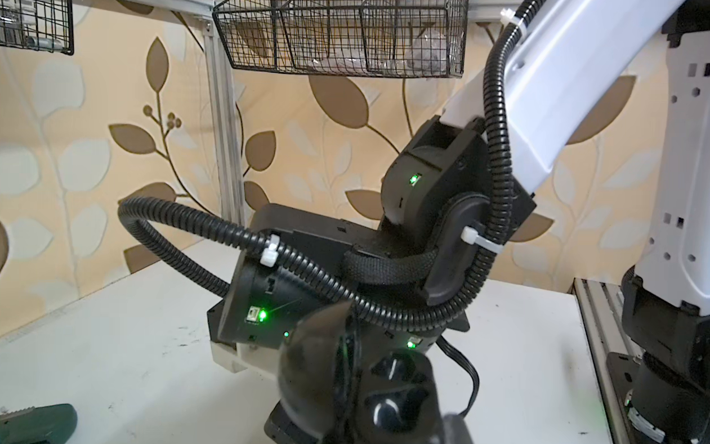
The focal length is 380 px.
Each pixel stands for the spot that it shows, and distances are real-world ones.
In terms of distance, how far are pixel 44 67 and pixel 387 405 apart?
2.187 ft

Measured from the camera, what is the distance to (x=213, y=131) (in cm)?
83.2

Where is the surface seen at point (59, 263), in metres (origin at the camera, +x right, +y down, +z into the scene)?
(-0.423, 0.057, 0.600)

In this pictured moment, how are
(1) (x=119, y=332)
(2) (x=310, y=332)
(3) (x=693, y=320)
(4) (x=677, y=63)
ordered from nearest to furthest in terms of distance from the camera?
(2) (x=310, y=332) → (4) (x=677, y=63) → (3) (x=693, y=320) → (1) (x=119, y=332)

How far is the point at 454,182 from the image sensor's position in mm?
190

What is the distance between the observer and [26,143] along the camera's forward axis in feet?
1.794

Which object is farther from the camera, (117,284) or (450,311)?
(117,284)

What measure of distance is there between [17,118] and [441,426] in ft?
2.158

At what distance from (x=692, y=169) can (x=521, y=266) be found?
44.5cm

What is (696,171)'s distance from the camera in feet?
0.817

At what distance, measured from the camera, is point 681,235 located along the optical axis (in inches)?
10.52

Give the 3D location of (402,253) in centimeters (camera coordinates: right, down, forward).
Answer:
(2.7, 1.6, 20.8)

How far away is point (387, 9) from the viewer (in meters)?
0.599

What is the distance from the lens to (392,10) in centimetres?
59.7

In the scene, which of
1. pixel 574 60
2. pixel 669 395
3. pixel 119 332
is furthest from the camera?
pixel 119 332

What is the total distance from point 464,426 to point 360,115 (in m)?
0.687

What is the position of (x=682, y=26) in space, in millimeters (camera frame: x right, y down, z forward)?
(230, -128, 240)

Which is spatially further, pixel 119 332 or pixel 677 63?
pixel 119 332

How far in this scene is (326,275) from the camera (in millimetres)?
189

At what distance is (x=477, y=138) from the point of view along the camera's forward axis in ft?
0.614

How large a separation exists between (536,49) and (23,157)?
0.636 meters

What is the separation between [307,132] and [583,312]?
0.588 metres

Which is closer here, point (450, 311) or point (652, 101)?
point (450, 311)
